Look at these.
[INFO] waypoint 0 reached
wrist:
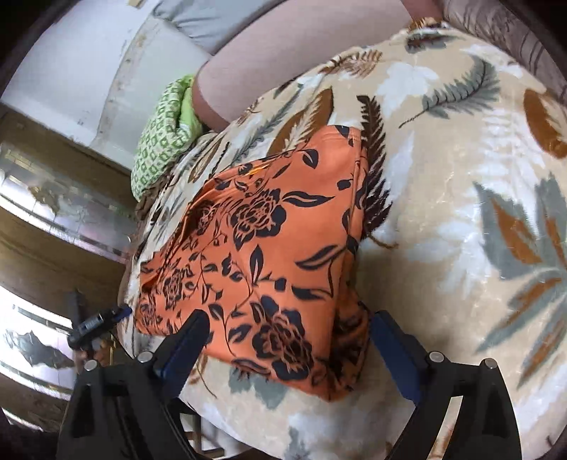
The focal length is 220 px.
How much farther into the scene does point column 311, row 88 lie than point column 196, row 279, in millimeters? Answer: around 61 mm
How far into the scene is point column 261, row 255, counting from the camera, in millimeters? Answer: around 179 mm
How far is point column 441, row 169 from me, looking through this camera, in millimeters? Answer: around 127 mm
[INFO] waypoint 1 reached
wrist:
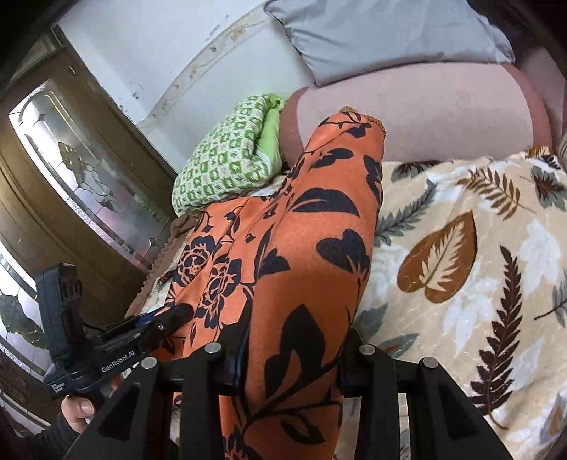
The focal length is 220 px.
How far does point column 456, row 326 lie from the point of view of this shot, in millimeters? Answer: around 197 mm
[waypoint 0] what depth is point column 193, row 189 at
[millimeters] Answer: around 522 mm
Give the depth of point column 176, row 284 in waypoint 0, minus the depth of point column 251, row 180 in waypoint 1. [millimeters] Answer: -267 mm
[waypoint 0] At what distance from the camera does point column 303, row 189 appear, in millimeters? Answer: around 187 mm
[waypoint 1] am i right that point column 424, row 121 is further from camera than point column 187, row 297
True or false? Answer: true
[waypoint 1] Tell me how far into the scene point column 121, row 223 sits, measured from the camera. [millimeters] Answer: around 922 mm
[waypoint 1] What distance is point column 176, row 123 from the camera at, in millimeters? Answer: around 942 mm
